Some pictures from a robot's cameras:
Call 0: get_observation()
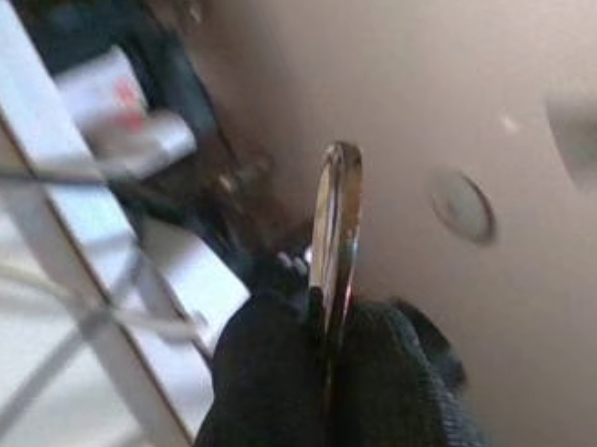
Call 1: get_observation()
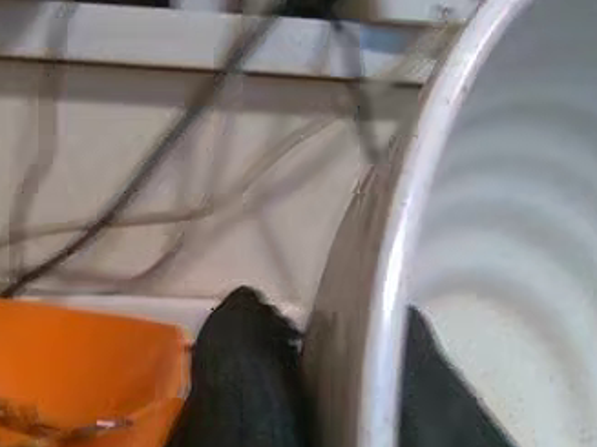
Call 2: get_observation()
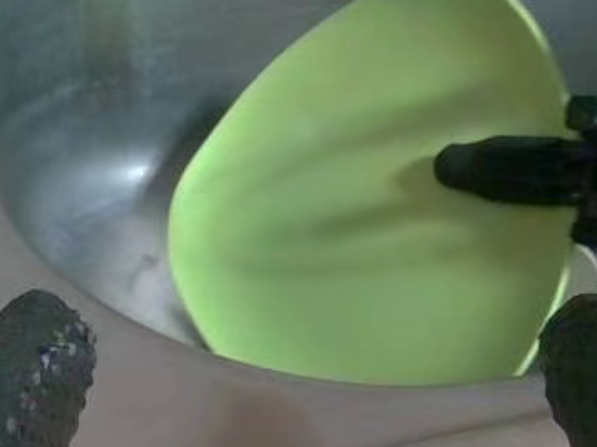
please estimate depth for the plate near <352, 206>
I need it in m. Approximately 0.347 meters
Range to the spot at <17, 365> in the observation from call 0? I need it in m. Approximately 0.493 meters
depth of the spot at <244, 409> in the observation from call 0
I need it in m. Approximately 0.069 meters
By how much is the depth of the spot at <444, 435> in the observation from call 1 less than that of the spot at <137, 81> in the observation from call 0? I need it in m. 0.465 meters
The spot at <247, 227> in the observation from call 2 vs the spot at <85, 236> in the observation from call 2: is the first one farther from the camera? No
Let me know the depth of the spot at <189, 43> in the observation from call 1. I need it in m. Approximately 0.487 meters
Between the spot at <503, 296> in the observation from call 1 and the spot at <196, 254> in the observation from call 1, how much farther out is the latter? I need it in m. Approximately 0.391 meters
